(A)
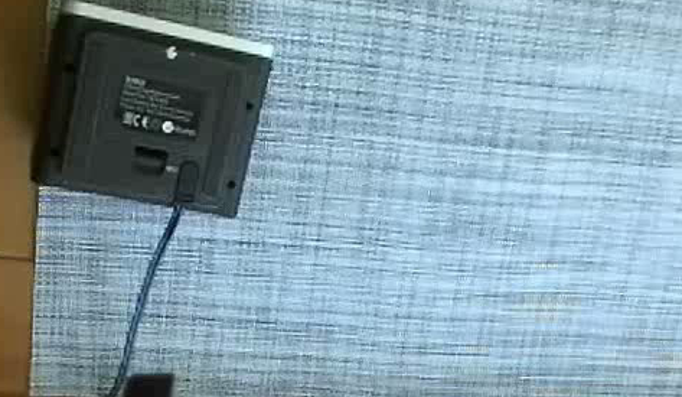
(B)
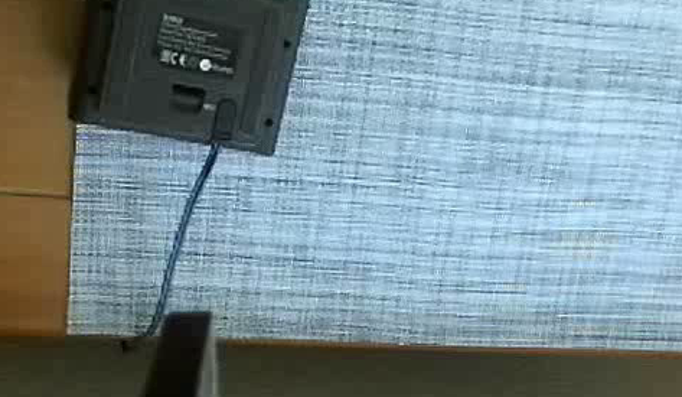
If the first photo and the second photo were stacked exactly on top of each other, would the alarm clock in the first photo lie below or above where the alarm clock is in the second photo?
Below
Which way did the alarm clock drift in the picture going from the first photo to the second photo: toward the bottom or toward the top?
Toward the top
